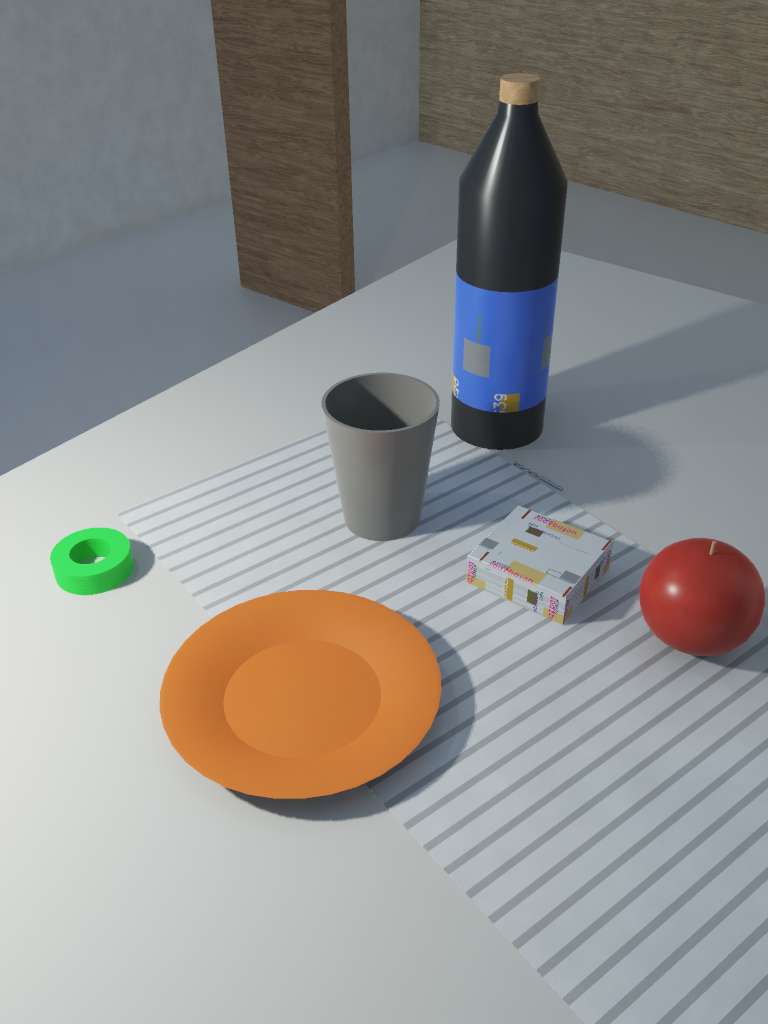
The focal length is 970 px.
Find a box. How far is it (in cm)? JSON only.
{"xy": [539, 563], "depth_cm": 72.3}
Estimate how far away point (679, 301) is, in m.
1.150
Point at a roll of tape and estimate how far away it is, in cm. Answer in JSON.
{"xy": [96, 572], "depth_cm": 73.5}
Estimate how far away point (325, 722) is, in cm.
63.3
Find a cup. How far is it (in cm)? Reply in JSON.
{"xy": [383, 458], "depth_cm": 73.0}
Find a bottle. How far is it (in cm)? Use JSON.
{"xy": [507, 274], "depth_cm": 79.5}
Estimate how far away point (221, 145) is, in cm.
364.7
